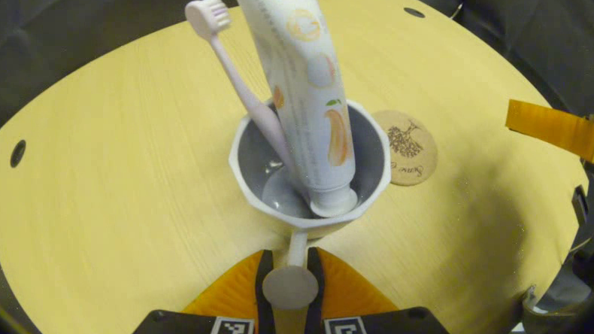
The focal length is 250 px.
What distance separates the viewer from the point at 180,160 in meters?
0.23

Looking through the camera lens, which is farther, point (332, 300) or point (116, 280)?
point (116, 280)

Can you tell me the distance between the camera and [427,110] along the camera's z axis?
274mm

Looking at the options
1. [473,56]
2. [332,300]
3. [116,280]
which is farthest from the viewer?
[473,56]

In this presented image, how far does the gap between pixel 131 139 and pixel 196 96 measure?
0.328ft

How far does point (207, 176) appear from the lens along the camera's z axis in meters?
0.22

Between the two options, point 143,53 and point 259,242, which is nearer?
point 259,242

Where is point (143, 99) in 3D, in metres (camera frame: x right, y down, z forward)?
(-0.201, -0.098, 0.256)

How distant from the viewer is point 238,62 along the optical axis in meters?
0.29

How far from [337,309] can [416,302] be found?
0.519ft

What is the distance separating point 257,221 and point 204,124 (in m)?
0.13

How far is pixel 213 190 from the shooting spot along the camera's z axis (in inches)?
8.46

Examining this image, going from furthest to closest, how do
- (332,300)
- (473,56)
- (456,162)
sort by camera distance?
(473,56) → (456,162) → (332,300)

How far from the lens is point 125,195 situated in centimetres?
20.3

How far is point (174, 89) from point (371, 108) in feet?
0.81

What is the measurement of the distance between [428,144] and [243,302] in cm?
25.7

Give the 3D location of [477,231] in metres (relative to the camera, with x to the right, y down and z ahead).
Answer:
(0.208, 0.087, 0.209)

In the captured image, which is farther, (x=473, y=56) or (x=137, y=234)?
(x=473, y=56)

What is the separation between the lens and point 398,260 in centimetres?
19.7

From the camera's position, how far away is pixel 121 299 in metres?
0.15

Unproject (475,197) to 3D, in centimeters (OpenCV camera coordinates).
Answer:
(21.4, 4.4, 22.7)

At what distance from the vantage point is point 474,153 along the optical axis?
0.833 ft

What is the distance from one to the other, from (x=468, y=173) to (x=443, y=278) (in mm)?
144
